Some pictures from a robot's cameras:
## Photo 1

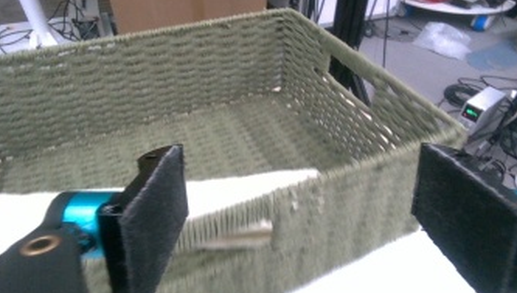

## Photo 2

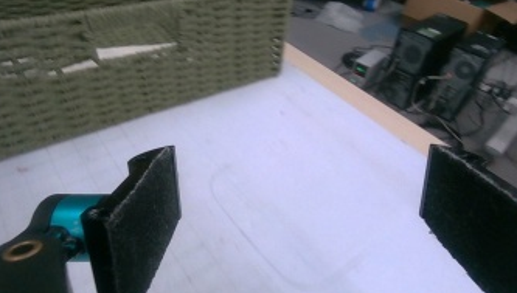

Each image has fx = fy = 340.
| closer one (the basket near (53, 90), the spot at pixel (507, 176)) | basket near (53, 90) |
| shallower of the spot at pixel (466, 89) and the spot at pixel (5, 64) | spot at pixel (5, 64) |
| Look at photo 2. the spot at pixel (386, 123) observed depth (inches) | 17.4 |
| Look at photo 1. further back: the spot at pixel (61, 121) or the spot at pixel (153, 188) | spot at pixel (61, 121) |
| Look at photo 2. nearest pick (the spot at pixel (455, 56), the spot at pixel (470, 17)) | spot at pixel (455, 56) |
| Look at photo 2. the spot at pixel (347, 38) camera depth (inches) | 90.5 |
